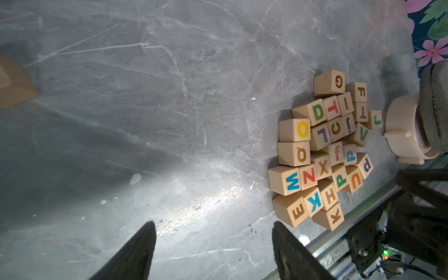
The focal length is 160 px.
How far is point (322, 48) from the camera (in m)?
0.267
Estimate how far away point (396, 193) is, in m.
0.317
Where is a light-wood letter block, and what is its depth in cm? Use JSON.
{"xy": [329, 82], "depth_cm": 23.4}
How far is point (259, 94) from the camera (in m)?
0.223
